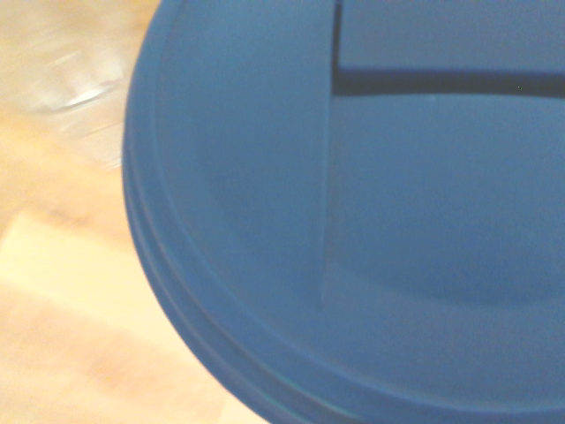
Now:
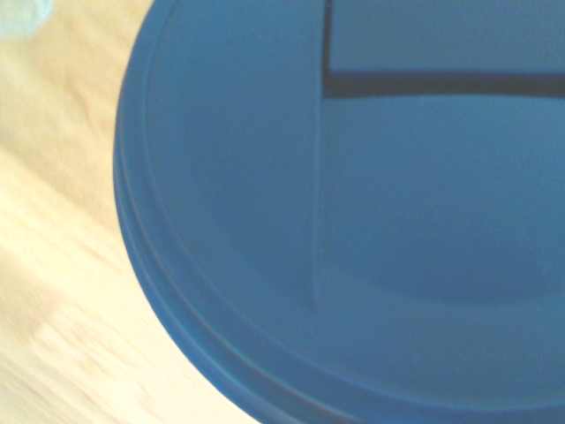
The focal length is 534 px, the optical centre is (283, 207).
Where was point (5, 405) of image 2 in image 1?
out of view
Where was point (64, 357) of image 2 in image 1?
out of view
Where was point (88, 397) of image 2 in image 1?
out of view
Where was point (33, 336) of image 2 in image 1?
out of view
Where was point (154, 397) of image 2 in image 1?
out of view
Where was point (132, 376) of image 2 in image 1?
out of view
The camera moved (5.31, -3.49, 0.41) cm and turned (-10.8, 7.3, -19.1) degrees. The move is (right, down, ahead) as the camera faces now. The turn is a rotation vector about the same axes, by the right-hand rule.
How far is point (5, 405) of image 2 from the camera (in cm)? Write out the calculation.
Same point in image 1: out of view, so can't triangulate
Estimated depth ≈ 39.8 cm
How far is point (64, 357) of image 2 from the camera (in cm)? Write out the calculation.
Same point in image 1: out of view, so can't triangulate
Estimated depth ≈ 40.7 cm
